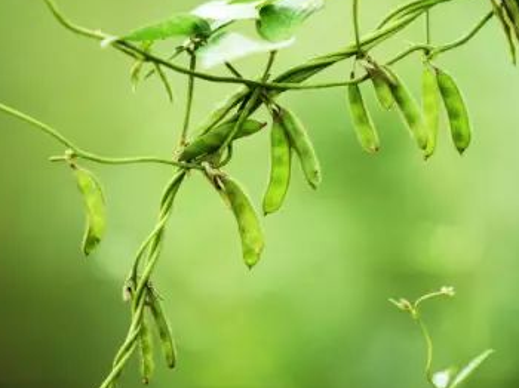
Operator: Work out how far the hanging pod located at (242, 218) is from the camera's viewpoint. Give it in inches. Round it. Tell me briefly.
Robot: Approximately 22 inches.
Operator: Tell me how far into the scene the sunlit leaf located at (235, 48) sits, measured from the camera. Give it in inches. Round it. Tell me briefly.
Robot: About 21 inches.
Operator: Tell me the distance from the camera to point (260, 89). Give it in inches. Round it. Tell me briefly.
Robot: Looks like 22 inches.
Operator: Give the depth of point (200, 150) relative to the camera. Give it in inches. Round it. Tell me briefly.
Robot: Roughly 22 inches from the viewpoint.
